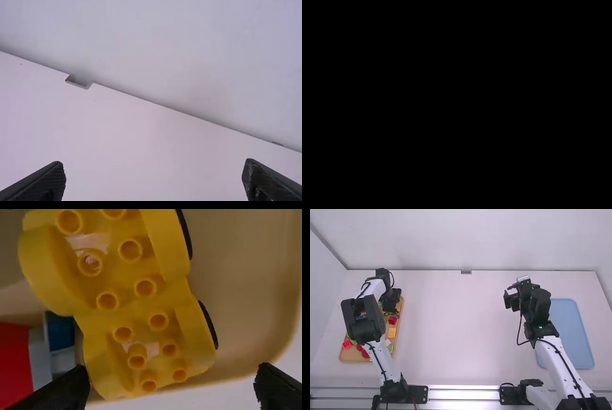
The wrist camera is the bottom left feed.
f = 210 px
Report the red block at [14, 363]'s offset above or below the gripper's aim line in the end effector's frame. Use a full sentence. The end-effector-frame vertical offset from the gripper line to the red block at [14, 363] comes out to 0.6 centimeters up.
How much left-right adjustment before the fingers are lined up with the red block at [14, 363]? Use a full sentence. To line the gripper up with the red block at [14, 363], it needs to move 7.3 centimeters left.
